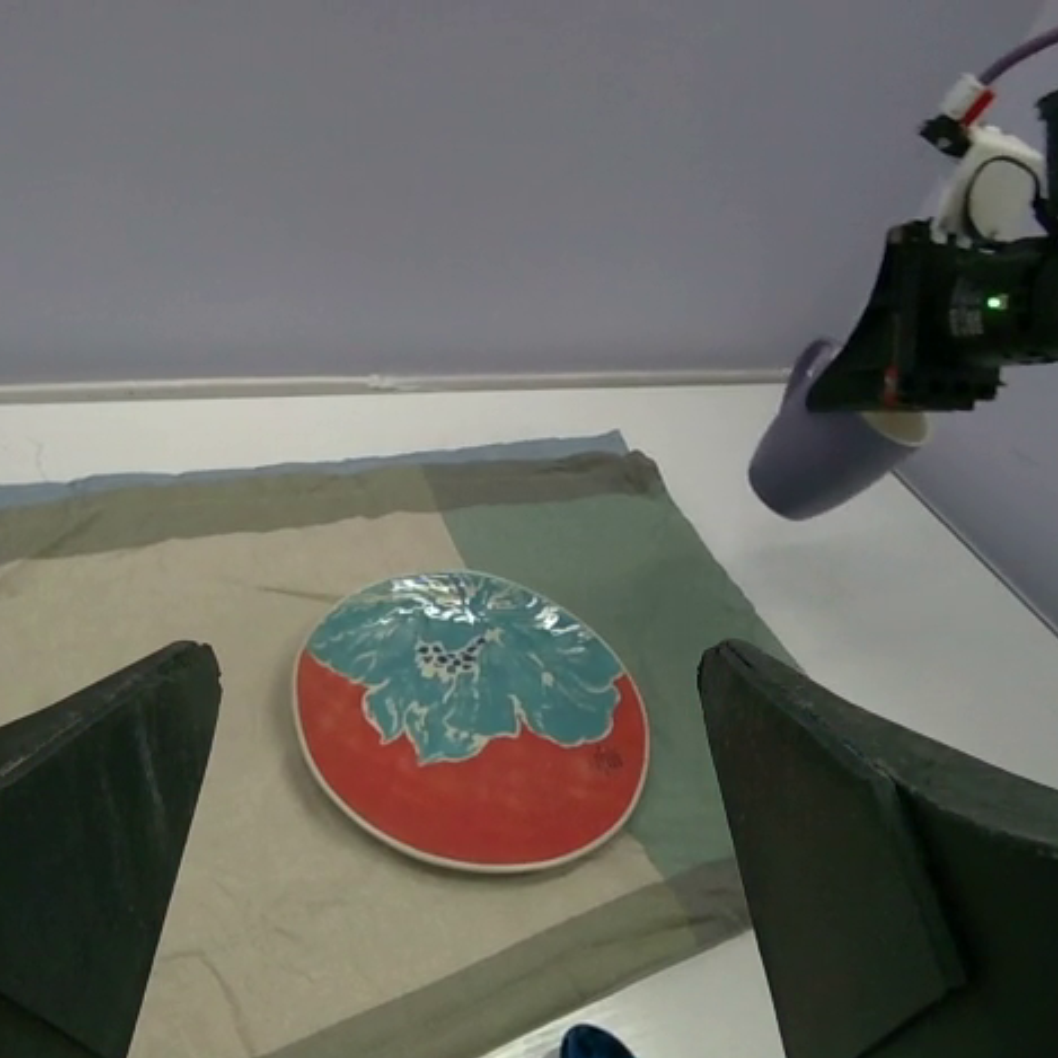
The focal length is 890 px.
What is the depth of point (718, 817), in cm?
52.4
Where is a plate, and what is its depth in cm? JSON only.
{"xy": [474, 727], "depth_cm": 52.5}
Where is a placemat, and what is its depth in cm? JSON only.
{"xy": [323, 957], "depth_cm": 40.9}
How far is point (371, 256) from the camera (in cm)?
70.5
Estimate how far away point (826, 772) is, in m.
0.095
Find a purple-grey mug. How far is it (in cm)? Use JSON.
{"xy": [815, 461], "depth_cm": 56.1}
